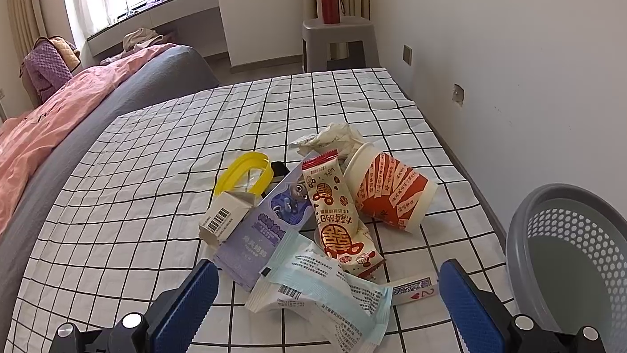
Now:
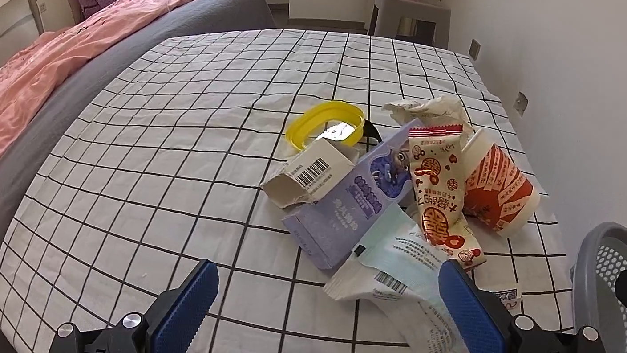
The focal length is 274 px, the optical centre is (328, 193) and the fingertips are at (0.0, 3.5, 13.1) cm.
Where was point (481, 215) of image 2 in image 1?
[383, 219]
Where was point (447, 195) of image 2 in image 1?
[343, 210]
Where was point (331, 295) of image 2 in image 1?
[251, 309]
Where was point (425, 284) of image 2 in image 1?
[316, 288]
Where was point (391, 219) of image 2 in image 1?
[291, 242]
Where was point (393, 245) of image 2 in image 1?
[291, 262]
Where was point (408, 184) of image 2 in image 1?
[309, 210]
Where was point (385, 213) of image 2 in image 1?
[286, 238]
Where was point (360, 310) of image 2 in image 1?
[286, 319]
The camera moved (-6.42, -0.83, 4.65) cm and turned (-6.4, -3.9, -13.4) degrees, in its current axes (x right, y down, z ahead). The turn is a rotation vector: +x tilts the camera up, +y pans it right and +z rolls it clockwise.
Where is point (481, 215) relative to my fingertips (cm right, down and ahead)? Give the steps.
Match in image 1: (383, 219)
Lens distortion: too large to triangulate
Depth ≈ 20.4 cm
Right of the camera ≈ 12.8 cm
Down from the camera ≈ 1.8 cm
From the fingertips = (right, down, depth) - fingertips = (12.8, 1.8, 20.4) - (0.0, 3.5, 13.1) = (12.8, -1.7, 7.3) cm
Between the fingers? no
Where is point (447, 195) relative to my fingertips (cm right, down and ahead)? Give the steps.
Match in image 1: (343, 210)
Lens distortion: too large to triangulate
Depth ≈ 20.0 cm
Right of the camera ≈ 9.3 cm
Down from the camera ≈ 0.2 cm
From the fingertips = (right, down, depth) - fingertips = (9.3, 0.2, 20.0) - (0.0, 3.5, 13.1) = (9.3, -3.3, 6.9) cm
Between the fingers? no
